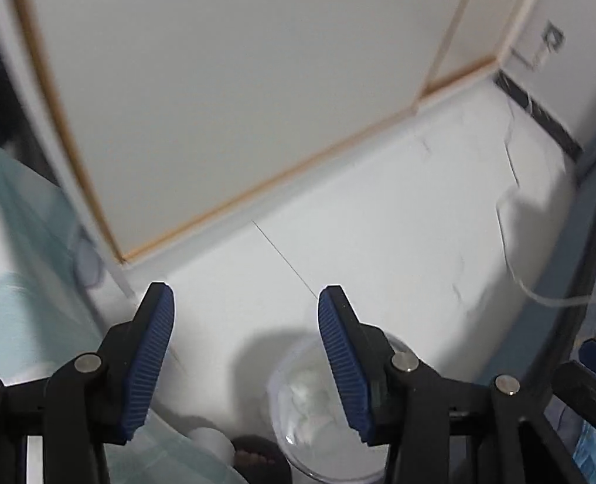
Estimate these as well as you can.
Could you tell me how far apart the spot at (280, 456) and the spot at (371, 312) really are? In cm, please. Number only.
33.1

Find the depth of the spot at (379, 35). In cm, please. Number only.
49.5

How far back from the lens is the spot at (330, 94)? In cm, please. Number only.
54.2

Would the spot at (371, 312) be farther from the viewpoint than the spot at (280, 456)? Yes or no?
Yes

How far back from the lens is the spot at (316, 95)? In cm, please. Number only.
51.8

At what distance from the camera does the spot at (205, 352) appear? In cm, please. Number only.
61.1

